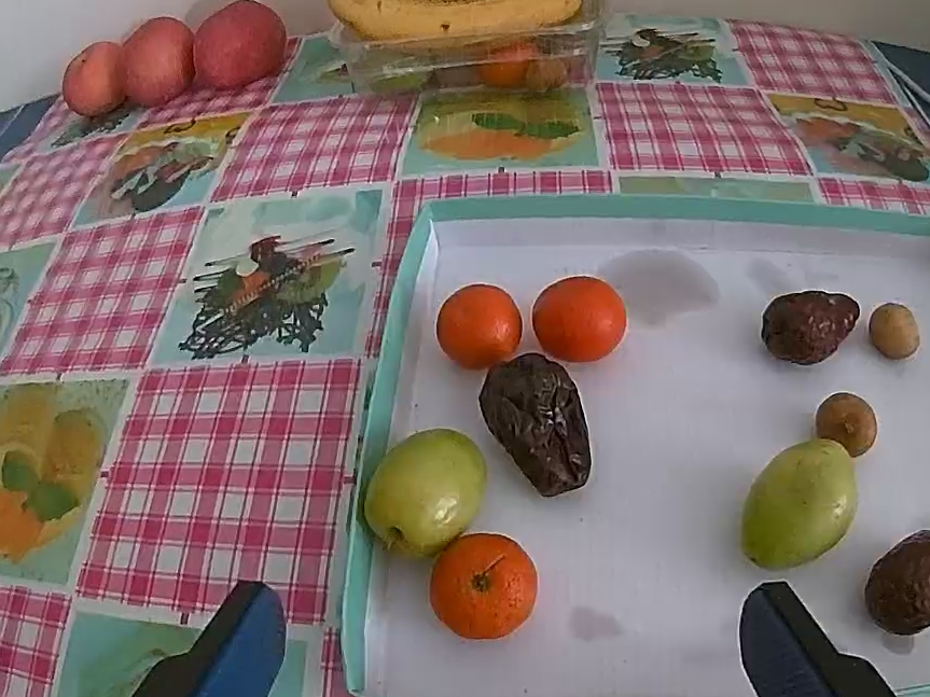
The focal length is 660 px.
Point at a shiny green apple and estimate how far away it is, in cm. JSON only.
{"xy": [426, 492], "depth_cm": 21.8}
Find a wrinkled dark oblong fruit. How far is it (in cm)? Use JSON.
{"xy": [537, 423], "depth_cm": 24.0}
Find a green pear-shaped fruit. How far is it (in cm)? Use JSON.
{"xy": [796, 503], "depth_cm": 20.7}
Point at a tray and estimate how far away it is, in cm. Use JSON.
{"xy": [727, 217], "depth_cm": 30.6}
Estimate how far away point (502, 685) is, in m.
0.214
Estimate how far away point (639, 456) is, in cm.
25.8
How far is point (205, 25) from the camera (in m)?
0.426
